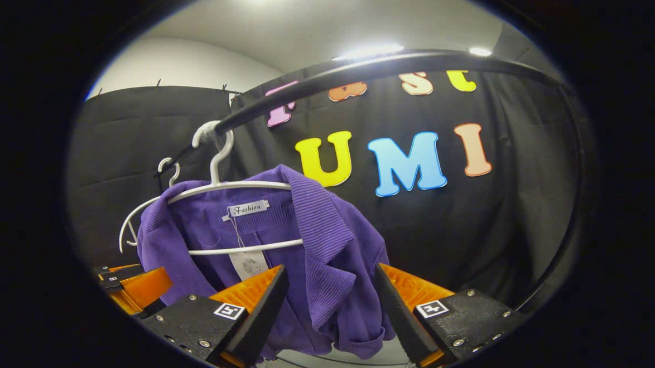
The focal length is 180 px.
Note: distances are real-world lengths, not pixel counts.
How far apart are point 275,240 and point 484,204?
38.18 inches

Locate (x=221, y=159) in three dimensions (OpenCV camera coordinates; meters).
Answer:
(-0.135, -0.036, 0.197)

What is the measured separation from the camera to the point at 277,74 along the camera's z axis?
2.539 metres

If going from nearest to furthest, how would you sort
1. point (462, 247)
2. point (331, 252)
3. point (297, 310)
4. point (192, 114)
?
point (331, 252) < point (297, 310) < point (462, 247) < point (192, 114)

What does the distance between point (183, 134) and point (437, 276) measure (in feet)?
6.552

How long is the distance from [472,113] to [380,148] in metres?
0.595

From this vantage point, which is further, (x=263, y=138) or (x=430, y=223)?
(x=263, y=138)

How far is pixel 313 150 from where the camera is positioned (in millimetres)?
997

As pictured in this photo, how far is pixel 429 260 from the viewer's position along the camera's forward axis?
762 mm

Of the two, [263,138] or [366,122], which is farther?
[263,138]

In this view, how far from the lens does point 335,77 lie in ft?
0.366

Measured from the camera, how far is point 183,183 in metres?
0.187

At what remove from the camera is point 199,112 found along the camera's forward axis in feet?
3.550

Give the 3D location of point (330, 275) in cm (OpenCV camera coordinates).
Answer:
(0.2, 12.4, 18.8)

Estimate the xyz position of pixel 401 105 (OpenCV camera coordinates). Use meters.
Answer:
(0.394, -0.479, 0.810)

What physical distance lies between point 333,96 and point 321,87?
38.53 inches

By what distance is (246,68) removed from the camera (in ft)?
5.891

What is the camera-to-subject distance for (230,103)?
1.258 metres

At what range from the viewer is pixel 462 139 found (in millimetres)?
690

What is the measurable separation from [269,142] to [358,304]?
3.619 feet

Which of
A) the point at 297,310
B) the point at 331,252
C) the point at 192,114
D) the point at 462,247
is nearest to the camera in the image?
the point at 331,252

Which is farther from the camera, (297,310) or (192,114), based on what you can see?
(192,114)

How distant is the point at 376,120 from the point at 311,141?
0.387m
